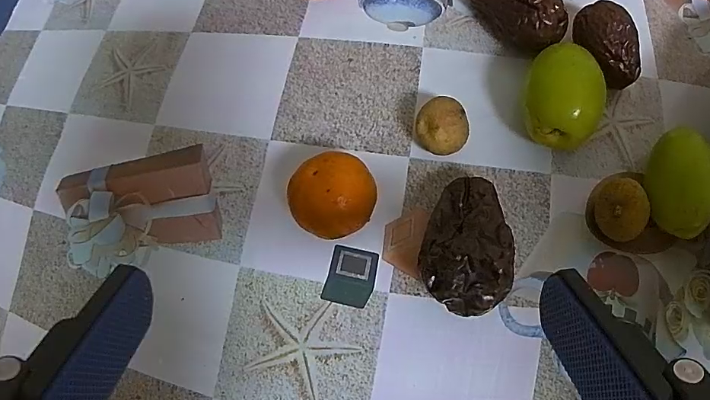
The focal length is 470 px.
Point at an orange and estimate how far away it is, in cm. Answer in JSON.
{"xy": [332, 195], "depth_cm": 17.3}
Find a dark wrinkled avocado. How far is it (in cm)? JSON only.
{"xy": [466, 245], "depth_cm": 15.6}
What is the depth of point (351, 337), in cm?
17.4
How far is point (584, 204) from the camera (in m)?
0.184
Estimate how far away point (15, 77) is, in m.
0.262
